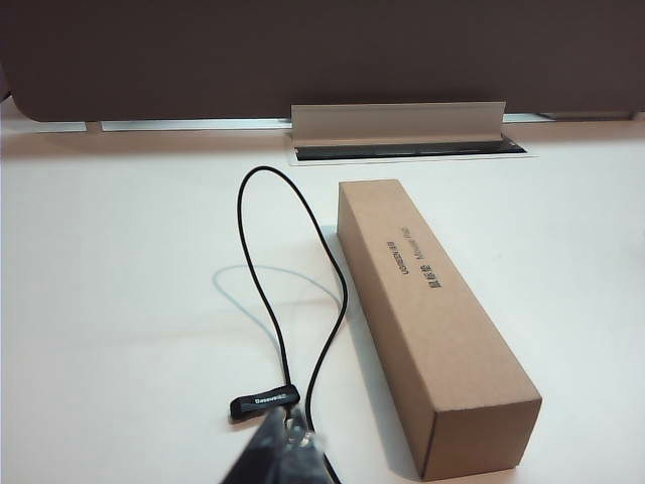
Q1. How far from the camera would you say the spot at pixel (x=289, y=259) is (inches)?
A1. 18.7

Q2. Please tell me the depth of the spot at pixel (x=3, y=271) as seen from the camera. Use inches.
A2. 17.3

Q3. Find the distance between the spot at pixel (x=357, y=83) and the camera. Use inches.
A3. 29.3

Q4. Estimate depth: the spot at pixel (x=550, y=372). Use inches.
A4. 14.3

Q5. Is the spot at pixel (x=340, y=23) less than 60 inches out from the lens? Reply YES or NO.
A5. YES

Q6. What is the distance between the camera and the spot at pixel (x=335, y=141) (inches)?
A6. 29.7

Q7. How far away from the viewer does the spot at pixel (x=213, y=393) sit (inches)?
A7. 13.2

Q8. What distance is there between the spot at pixel (x=550, y=372) and the spot at pixel (x=3, y=271) (inches)?
A8. 19.7

